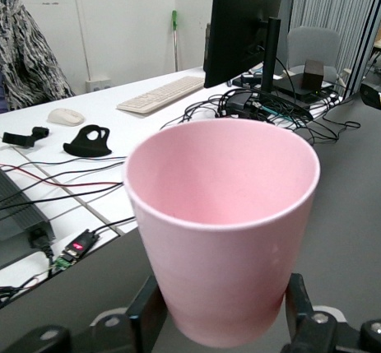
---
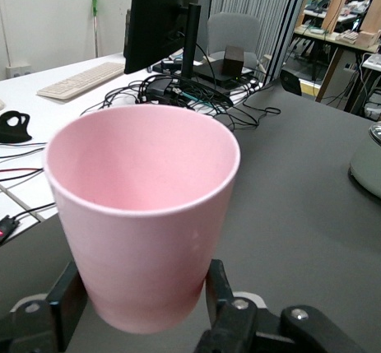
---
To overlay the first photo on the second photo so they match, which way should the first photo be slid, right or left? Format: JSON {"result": "left"}
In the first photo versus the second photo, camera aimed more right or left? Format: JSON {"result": "left"}
